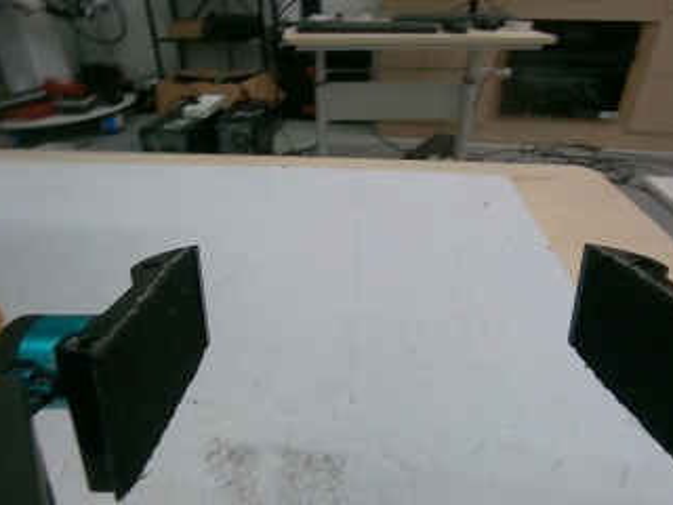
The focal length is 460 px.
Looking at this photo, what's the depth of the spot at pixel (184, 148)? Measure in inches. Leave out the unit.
60.2
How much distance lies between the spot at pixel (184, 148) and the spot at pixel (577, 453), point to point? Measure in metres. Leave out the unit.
1.544
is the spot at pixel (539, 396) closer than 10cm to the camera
No.
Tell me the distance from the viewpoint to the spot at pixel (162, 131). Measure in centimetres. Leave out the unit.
150.4
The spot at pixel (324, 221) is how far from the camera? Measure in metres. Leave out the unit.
0.328
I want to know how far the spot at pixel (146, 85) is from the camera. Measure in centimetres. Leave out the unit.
300.9
